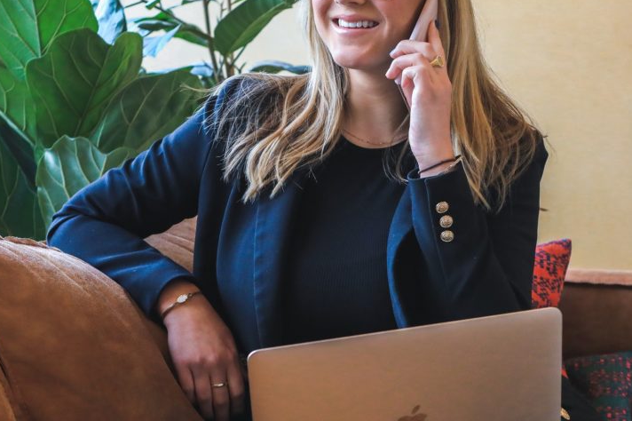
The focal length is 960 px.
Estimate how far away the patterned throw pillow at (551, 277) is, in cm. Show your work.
Edges: (555, 240), (547, 307)
True size ≈ 12.8 cm
Apparent size = √((555 − 547)² + (307 − 240)²) = 67 px
Distance from the camera = focal length × true size / apparent size = 960 × 12.8 / 67 = 183.4 cm
